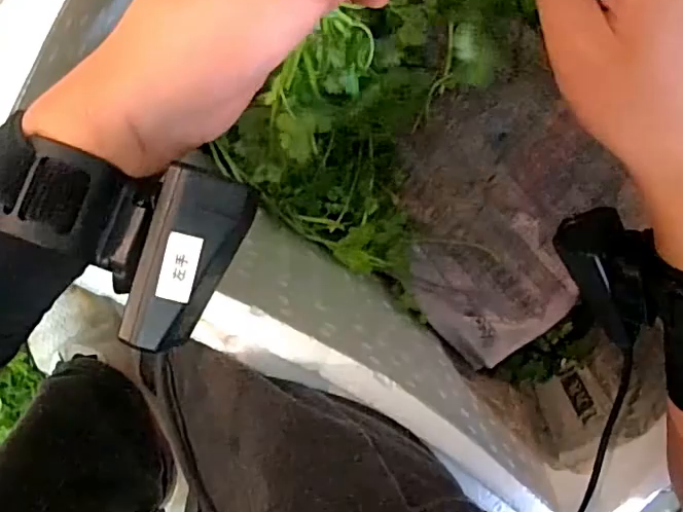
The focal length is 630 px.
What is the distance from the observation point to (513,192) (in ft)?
1.314

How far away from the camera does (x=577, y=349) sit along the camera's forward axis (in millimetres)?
458

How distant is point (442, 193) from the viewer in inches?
16.53

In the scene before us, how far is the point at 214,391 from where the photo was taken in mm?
285

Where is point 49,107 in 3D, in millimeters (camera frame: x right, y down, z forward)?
(-98, -54, 197)

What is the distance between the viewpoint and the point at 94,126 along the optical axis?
0.636 feet

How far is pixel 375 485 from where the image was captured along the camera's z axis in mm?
227

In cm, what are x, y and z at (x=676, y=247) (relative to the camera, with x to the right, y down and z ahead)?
(14.4, -0.7, 24.2)

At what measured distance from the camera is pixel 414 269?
445mm

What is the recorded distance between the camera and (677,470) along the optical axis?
0.972 ft

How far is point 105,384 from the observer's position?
50.0 cm

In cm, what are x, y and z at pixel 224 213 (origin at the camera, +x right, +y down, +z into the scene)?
(-4.0, -1.5, 21.6)
